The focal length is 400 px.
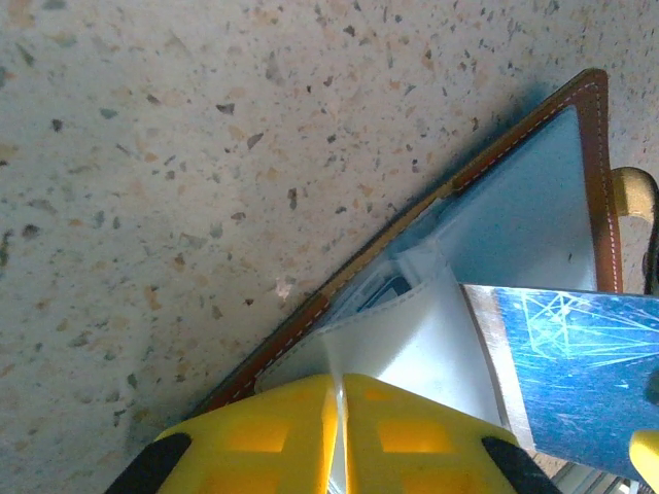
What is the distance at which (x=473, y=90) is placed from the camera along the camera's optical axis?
105 millimetres

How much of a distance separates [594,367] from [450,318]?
0.03 meters

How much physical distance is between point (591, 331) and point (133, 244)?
0.310 ft

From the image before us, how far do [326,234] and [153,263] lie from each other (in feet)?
0.12

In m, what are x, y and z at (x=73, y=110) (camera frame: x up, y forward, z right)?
(0.020, 0.058, -0.038)

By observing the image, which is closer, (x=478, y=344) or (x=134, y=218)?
(x=134, y=218)

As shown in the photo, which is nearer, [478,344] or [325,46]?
[325,46]

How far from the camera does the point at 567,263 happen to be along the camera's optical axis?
5.15 inches

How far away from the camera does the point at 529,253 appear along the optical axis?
117 mm

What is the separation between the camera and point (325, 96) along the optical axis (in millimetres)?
81

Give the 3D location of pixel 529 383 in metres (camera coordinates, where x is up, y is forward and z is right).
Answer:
(-0.038, 0.110, 0.055)

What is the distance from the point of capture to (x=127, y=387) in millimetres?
73

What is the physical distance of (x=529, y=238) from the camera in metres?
0.12

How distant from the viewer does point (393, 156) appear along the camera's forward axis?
9.6 centimetres

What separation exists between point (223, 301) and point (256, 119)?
0.04m

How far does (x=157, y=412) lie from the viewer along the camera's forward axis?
0.255 ft

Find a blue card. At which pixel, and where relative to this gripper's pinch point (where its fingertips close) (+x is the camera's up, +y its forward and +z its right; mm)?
[577, 360], offset (7, 1, 58)

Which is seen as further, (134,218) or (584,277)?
(584,277)
